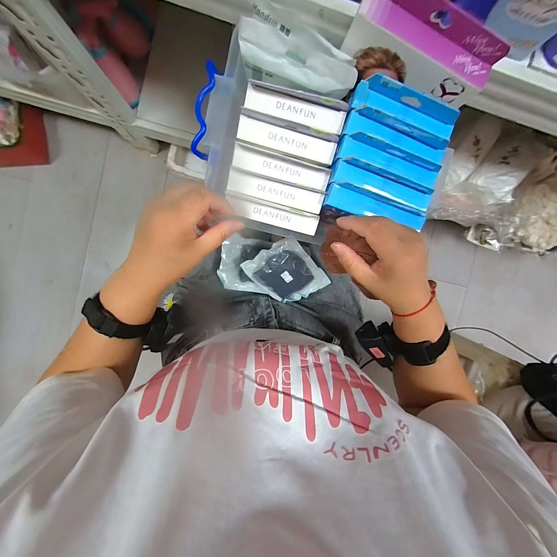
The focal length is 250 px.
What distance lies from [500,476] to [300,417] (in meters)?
0.156

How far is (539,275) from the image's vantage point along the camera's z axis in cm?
96.7

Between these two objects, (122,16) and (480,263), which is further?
(480,263)

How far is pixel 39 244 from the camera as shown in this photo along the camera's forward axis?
83.4 cm

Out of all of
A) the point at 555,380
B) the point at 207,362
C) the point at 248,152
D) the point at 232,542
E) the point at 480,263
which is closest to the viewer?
the point at 232,542

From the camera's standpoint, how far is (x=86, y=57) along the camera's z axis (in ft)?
1.529

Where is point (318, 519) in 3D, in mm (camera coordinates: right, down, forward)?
(23, 140, 145)

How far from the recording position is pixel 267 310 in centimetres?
39.4

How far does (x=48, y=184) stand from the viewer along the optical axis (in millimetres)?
824

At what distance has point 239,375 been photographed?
210 mm

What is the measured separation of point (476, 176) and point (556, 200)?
0.246 m

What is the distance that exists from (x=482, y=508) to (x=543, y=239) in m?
0.858

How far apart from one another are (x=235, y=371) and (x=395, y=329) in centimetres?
21.2

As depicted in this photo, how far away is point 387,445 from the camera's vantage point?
180 mm

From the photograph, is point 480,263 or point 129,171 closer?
point 129,171

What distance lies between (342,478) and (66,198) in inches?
42.39

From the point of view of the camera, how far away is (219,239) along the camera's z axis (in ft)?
0.873

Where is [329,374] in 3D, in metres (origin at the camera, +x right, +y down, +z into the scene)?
(0.047, 0.088, 0.229)

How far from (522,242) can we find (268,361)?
0.897 m

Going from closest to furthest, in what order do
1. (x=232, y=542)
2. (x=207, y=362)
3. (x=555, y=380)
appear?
(x=232, y=542)
(x=207, y=362)
(x=555, y=380)

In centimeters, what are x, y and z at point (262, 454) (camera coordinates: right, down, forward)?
(-1.1, 12.2, 17.2)

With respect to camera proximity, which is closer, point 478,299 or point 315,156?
point 315,156

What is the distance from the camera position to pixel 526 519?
161mm
